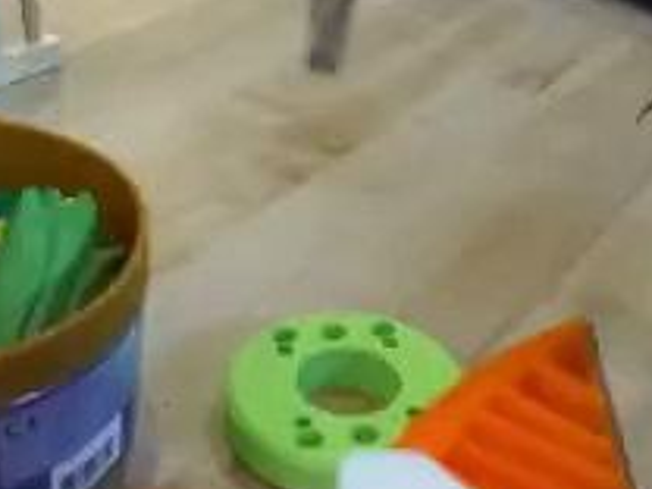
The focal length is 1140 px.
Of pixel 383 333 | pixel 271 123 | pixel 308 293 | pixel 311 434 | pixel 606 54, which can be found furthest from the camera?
pixel 606 54

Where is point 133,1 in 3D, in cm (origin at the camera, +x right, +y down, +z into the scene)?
(-12.1, -15.3, 74.2)

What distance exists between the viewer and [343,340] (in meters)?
0.431

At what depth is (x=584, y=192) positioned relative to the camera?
0.580m

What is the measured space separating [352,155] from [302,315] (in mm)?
141

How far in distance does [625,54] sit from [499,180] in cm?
20.2

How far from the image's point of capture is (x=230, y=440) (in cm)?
40.5

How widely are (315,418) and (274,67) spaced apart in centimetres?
32.9

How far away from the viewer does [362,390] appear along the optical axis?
1.401 feet

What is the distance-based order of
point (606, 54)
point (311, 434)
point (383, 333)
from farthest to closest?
point (606, 54), point (383, 333), point (311, 434)

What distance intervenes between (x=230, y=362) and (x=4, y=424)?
0.155 metres

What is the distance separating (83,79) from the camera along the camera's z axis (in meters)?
0.644

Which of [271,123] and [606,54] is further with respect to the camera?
[606,54]

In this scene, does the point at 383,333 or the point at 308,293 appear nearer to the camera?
the point at 383,333

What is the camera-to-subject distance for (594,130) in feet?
2.096

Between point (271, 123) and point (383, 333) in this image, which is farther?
point (271, 123)

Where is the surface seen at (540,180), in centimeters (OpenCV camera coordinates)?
(11.1, -3.3, 58.6)

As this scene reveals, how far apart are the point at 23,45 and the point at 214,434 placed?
31.0cm

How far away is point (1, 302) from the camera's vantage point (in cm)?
32.7

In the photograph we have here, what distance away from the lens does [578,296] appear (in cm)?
50.1

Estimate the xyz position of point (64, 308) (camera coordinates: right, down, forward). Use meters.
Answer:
(-0.074, 0.019, 0.332)

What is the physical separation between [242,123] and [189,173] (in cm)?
6.0

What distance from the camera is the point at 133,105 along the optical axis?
62.4 cm
